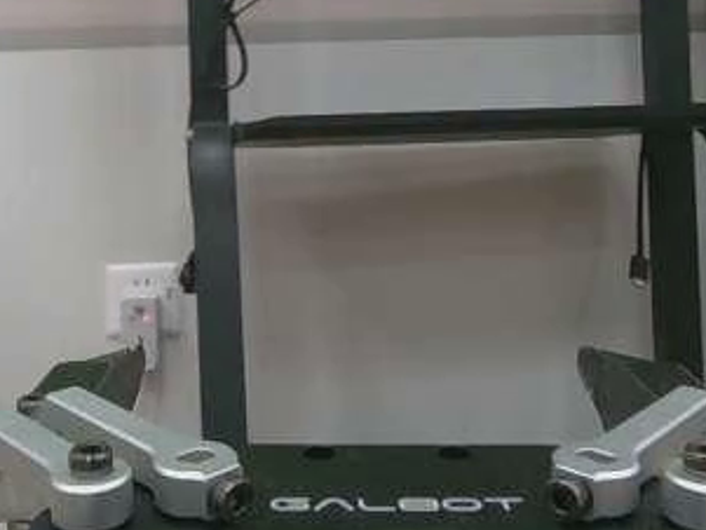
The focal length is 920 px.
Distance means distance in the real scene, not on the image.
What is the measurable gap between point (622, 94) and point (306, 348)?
498mm

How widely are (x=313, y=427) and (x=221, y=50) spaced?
0.465 m

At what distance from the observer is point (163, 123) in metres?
1.059

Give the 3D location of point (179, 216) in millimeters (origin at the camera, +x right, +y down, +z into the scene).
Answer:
(-204, -57, 1074)

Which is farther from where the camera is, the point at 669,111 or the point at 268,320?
the point at 268,320

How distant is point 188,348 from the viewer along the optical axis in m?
1.091

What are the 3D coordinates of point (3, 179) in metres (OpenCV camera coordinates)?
(-0.405, -0.099, 1.043)

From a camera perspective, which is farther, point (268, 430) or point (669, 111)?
point (268, 430)

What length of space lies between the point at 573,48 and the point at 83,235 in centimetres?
63.2

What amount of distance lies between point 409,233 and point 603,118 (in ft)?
1.119

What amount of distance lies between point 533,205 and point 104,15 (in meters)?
0.563

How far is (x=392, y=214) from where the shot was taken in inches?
43.63

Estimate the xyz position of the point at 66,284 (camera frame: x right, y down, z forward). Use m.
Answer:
(-0.333, 0.023, 1.066)

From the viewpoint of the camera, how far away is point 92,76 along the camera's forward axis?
41.03 inches

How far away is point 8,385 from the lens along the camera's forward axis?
1071mm

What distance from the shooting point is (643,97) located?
1052 mm

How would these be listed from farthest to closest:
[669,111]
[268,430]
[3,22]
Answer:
[268,430] → [3,22] → [669,111]

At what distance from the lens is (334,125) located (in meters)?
0.780

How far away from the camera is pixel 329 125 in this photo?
0.778 metres

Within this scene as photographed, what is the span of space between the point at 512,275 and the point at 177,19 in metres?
0.508

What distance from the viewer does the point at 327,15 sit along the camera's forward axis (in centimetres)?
106.9

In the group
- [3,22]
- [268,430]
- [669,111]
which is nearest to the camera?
[669,111]
